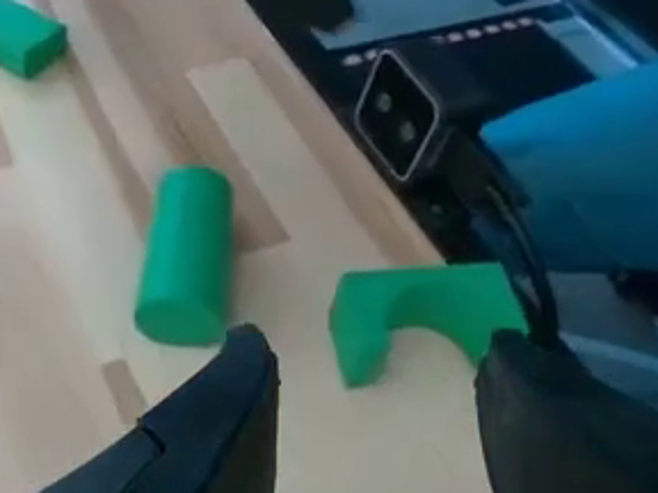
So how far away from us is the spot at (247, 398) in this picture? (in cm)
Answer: 8.1
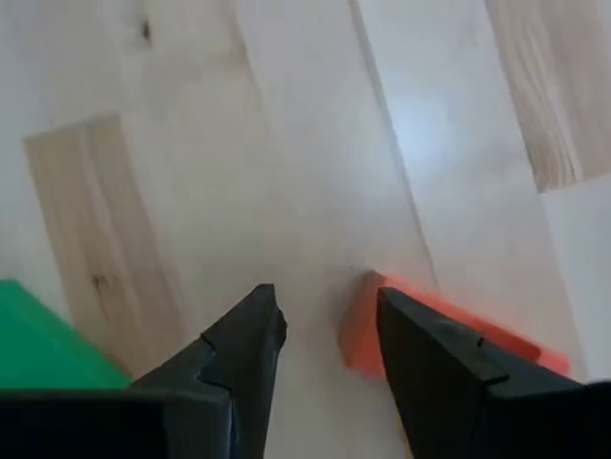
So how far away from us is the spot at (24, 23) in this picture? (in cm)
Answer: 14.9
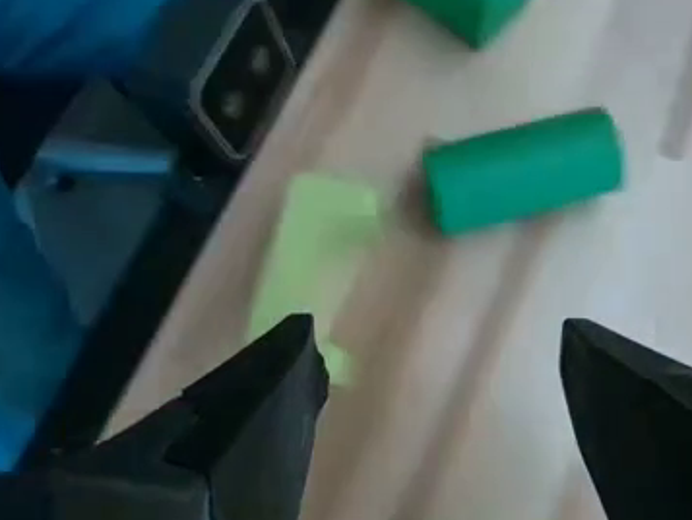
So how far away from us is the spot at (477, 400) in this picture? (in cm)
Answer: 20.1
